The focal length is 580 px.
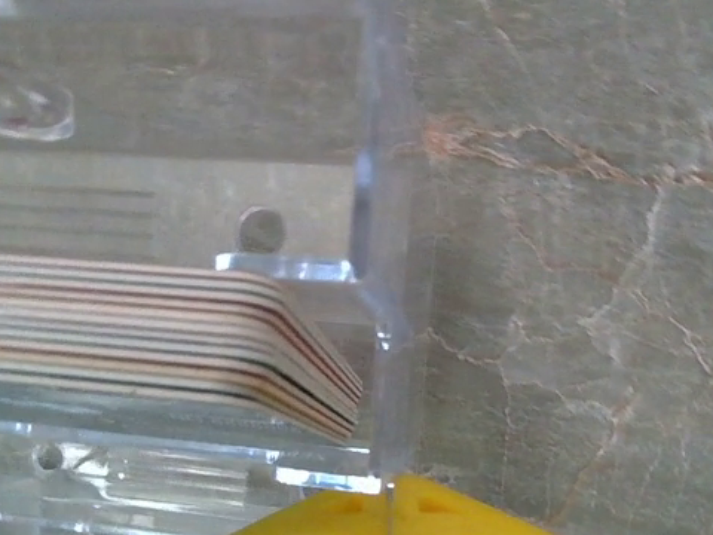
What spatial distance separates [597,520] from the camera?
14.0 centimetres

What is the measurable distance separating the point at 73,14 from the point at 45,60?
15mm

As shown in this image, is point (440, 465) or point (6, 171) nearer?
point (440, 465)

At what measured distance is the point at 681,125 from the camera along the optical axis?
0.461 feet

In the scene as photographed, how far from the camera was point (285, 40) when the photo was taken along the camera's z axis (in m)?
0.154

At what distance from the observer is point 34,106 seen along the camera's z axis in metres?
0.165

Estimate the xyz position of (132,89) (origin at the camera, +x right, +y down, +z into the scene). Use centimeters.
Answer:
(-5.9, -4.7, 16.0)

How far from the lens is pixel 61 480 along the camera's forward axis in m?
0.161

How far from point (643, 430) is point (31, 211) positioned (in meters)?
0.174

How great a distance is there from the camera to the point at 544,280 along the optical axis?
0.473 feet

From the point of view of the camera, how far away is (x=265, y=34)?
0.510ft

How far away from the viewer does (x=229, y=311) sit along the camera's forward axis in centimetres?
6.0

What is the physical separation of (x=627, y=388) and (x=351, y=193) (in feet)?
0.281

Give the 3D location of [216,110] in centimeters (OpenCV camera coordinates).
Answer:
(-3.7, -4.1, 15.6)

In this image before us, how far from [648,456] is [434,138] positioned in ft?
0.318

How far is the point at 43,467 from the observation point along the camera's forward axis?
0.162 m

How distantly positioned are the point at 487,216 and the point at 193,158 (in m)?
0.080

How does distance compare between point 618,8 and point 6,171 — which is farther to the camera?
point 6,171

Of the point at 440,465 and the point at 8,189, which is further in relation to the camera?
the point at 8,189

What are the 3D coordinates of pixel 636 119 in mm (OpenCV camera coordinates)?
(70, -37, 142)

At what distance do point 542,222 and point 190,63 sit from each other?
10.1cm
